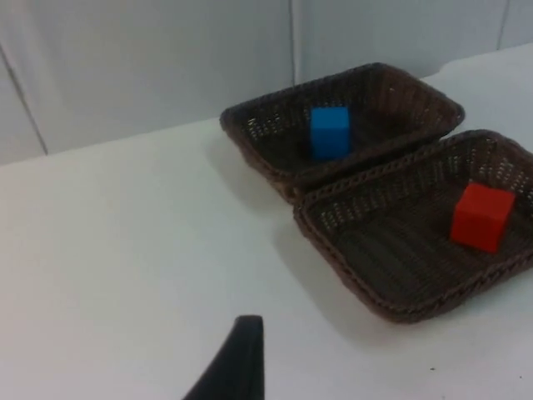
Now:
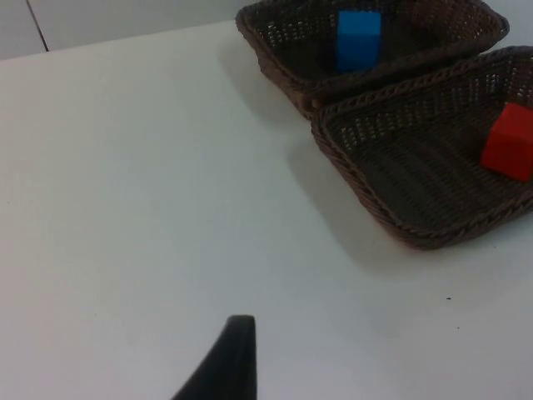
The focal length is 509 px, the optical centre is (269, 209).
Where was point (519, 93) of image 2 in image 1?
[480, 171]
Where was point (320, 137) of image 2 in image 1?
[301, 224]
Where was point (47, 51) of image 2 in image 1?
[46, 154]
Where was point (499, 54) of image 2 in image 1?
[458, 138]
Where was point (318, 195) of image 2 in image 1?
[304, 276]
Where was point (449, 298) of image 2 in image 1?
[432, 369]
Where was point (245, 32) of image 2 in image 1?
[228, 132]
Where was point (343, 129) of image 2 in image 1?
[323, 213]
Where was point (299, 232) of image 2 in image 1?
[288, 313]
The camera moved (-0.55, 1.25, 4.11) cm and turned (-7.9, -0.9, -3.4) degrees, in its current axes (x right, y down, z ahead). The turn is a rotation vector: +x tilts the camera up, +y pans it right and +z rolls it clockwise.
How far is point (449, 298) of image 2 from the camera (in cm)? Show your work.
Match in image 1: (432, 369)
Lens distortion: small
With the camera's turn undone = (432, 369) rotated by (7.9, 0.9, 3.4) degrees = (428, 304)
Shift in x = 428 - 449 = -21 px
Pixels from centre = 428 - 269 = 159 px
Depth = (focal length * move right - pixels from centre * move ahead) / shift = (509 * (-0.55) - 159 * 4.11) / (-21) = (-279.95 - 653.49) / (-21) = -933.44 / (-21) = 44.4 cm
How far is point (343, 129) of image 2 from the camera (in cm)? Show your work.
Match in image 1: (323, 213)
Lens distortion: small
With the camera's turn undone = (323, 213) rotated by (7.9, 0.9, 3.4) degrees = (333, 146)
Shift in y = 146 - 129 = 17 px
Pixels from centre = 146 - 209 = -63 px
Depth = (focal length * move down - pixels from centre * move ahead) / shift = (509 * 1.25 - (-63) * 4.11) / 17 = (636.25 - (-258.93)) / 17 = 895.18 / 17 = 52.7 cm
